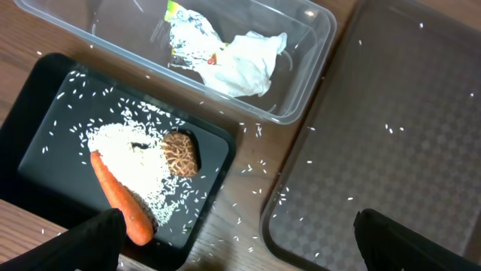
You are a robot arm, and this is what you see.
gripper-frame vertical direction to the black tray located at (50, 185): down
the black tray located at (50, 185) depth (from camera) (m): 0.329
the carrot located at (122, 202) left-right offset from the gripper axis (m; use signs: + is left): 0.153
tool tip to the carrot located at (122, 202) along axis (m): 0.170
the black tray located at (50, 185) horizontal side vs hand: left
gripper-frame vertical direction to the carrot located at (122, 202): down
